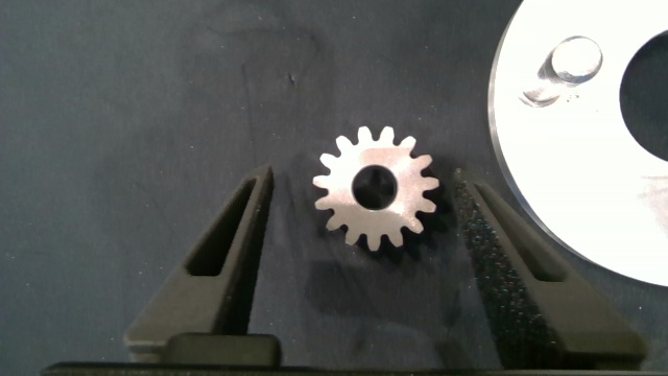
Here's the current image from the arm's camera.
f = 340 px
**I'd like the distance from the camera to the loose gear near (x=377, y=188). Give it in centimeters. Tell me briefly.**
It's 13.7 centimetres away.

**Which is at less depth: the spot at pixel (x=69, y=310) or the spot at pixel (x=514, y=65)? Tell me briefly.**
Looks like the spot at pixel (x=514, y=65).

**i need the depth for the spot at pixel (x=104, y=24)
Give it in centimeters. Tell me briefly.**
About 15.1 centimetres from the camera.

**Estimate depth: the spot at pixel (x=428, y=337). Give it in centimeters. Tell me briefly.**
Around 13.7 centimetres.

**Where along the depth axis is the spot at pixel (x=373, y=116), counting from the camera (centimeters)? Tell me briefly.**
I'd say 13.9 centimetres.

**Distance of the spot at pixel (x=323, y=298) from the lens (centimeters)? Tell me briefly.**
I'd estimate 14.2 centimetres.

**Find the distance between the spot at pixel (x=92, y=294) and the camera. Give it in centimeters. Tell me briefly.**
Around 15.1 centimetres.

